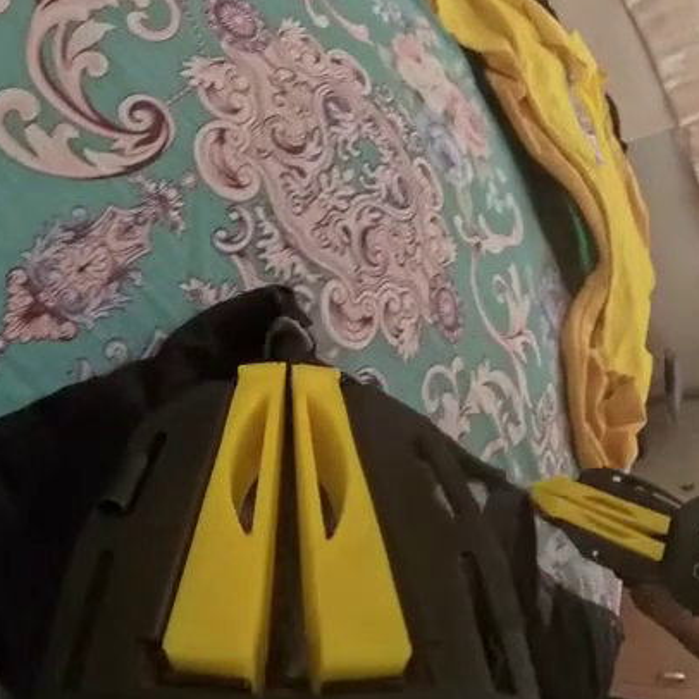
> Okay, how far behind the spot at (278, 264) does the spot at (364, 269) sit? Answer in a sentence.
The spot at (364, 269) sits deeper in the scene than the spot at (278, 264), by 47 mm.
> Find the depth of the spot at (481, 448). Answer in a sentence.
From the lens, the spot at (481, 448) is about 345 mm away.
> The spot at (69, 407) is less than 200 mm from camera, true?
Yep.
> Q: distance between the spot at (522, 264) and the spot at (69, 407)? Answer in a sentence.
The distance from the spot at (522, 264) to the spot at (69, 407) is 448 mm.
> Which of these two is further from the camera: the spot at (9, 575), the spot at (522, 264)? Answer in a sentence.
Checking the spot at (9, 575) against the spot at (522, 264), the farther from the camera turns out to be the spot at (522, 264).
